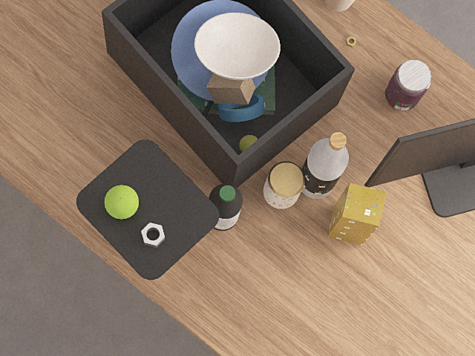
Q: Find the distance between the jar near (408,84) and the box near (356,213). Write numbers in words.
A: Thirty-two centimetres
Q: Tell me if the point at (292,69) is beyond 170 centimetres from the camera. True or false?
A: True
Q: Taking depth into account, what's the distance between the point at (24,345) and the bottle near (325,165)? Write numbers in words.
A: One hundred seventeen centimetres
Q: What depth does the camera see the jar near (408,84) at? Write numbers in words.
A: Two hundred twenty-two centimetres
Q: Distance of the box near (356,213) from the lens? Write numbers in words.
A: Two hundred eight centimetres
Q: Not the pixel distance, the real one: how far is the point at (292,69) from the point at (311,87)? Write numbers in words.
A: Six centimetres
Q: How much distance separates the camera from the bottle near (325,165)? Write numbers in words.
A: Two hundred seven centimetres
